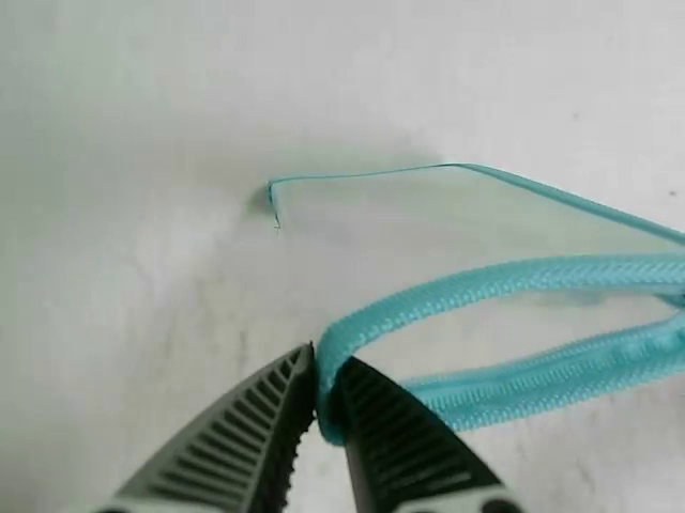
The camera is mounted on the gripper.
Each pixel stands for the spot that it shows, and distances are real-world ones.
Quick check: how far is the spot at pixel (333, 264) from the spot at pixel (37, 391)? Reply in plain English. Looks like 0.189 m.
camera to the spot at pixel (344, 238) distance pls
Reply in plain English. Maybe 0.315 m.
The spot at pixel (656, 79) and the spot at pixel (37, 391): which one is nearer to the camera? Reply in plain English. Going with the spot at pixel (37, 391).
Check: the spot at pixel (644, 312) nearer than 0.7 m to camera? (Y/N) Y.
